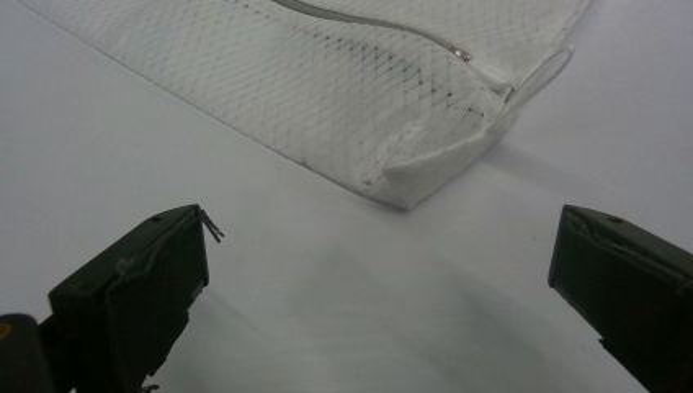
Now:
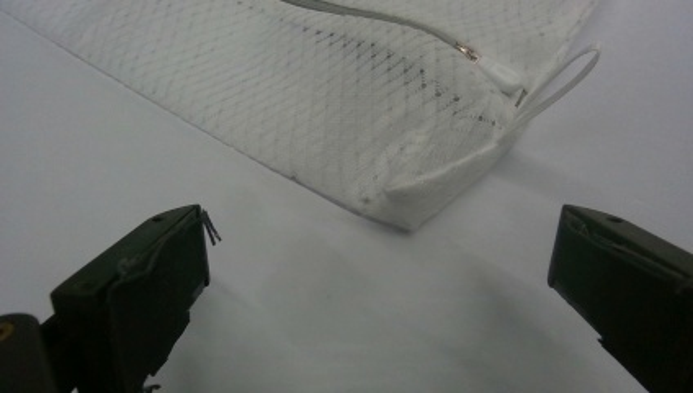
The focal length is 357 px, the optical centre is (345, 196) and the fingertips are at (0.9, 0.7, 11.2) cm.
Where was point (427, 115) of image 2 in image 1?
[423, 108]
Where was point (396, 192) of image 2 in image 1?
[393, 170]
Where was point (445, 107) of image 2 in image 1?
[439, 101]
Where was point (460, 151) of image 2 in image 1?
[451, 138]
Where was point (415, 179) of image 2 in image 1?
[411, 159]
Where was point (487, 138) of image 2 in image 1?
[476, 127]
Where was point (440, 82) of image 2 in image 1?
[435, 80]
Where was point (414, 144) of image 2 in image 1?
[411, 134]
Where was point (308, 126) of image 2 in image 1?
[317, 119]
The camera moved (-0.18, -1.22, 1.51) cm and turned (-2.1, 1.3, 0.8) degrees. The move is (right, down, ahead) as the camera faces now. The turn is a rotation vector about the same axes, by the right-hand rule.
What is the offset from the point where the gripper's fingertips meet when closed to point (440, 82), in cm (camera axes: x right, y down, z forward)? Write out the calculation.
Same point in image 1: (435, 80)
Lens distortion: small
Without the rotation = (435, 80) rotated by (2.1, -1.3, -0.8) degrees = (426, 65)
Shift in y = 65 − 82 = -17 px
Pixels from centre = 65 − 196 = -131 px
Depth = (focal length × move down − pixels from centre × move ahead) / shift = (357 × (-1.22) − (-131) × 1.51) / (-17) = (-435.54 − (-197.81)) / (-17) = -237.73 / (-17) = 14.0 cm
Right of the camera = (x − centre x) × depth / focal length = (440 − 345) × 14.0 / 357 = 3.7 cm
Down from the camera = (y − centre y) × depth / focal length = (82 − 196) × 14.0 / 357 = -4.5 cm
Offset = (right, down, depth) − fingertips = (3.7, -4.5, 14.0) − (0.9, 0.7, 11.2) = (2.8, -5.2, 2.8) cm
Between the fingers? no
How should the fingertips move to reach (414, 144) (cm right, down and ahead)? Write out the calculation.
Same point in image 1: (411, 134)
Lens distortion: small
Without the rotation = (411, 134) rotated by (2.1, -1.3, -0.8) degrees = (402, 120)
Shift in y = 120 − 144 = -24 px
Pixels from centre = 120 − 196 = -76 px
Depth = (focal length × move down − pixels from centre × move ahead) / shift = (357 × (-1.22) − (-76) × 1.51) / (-24) = (-435.54 − (-114.76)) / (-24) = -320.78 / (-24) = 13.4 cm
Right of the camera = (x − centre x) × depth / focal length = (414 − 345) × 13.4 / 357 = 2.6 cm
Down from the camera = (y − centre y) × depth / focal length = (144 − 196) × 13.4 / 357 = -2.0 cm
Offset = (right, down, depth) − fingertips = (2.6, -2.0, 13.4) − (0.9, 0.7, 11.2) = (1.7, -2.7, 2.2) cm
Between the fingers? no
